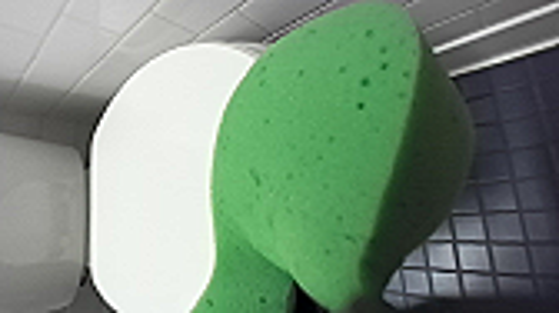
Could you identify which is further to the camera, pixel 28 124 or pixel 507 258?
pixel 28 124

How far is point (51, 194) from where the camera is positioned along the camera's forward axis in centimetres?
56.5

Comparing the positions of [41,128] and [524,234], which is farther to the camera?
[41,128]

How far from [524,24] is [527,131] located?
16.8 centimetres

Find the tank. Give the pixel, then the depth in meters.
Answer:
(38, 208), 0.543 meters

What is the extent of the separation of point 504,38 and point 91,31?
0.641 metres

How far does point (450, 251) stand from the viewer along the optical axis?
20.73 inches

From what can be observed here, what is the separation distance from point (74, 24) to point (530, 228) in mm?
761

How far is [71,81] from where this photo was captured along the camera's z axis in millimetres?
567

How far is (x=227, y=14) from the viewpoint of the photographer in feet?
1.327

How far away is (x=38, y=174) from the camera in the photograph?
0.560 metres

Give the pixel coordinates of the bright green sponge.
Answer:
(334,168)

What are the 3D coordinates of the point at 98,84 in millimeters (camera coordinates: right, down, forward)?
(-349, -149, 582)

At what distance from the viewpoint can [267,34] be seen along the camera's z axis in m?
0.445

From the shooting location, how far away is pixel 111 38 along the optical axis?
1.463 feet

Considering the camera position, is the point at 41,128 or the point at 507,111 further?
the point at 41,128

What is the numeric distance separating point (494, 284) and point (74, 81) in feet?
2.787

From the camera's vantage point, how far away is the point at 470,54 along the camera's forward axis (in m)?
0.509

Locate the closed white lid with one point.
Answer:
(151,168)

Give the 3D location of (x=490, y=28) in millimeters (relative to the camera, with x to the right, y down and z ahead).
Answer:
(338, -202, 444)
